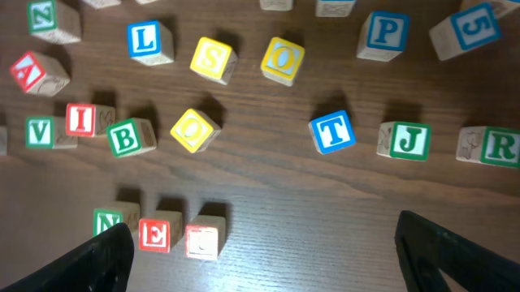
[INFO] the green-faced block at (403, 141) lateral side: right
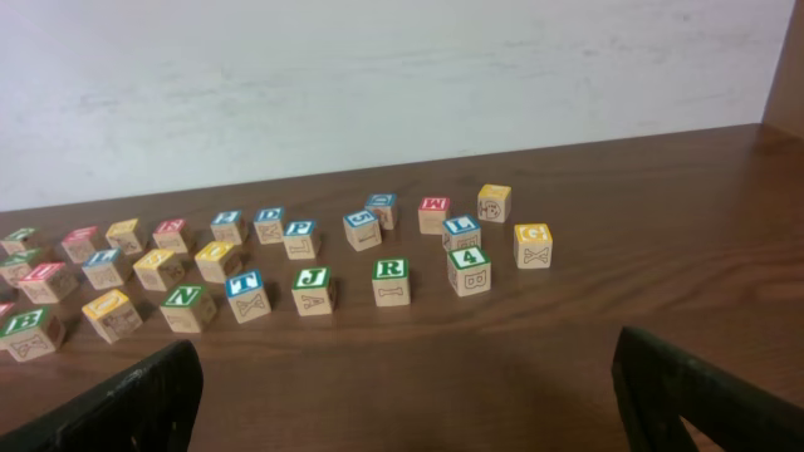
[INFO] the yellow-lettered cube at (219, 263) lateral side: left
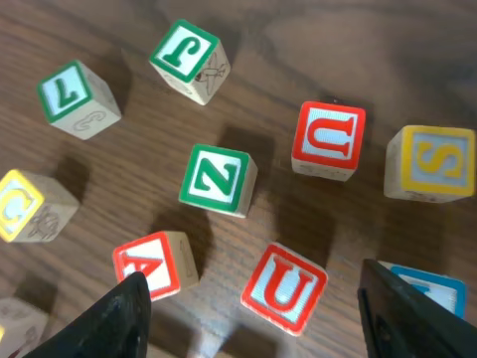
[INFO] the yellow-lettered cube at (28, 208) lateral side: left
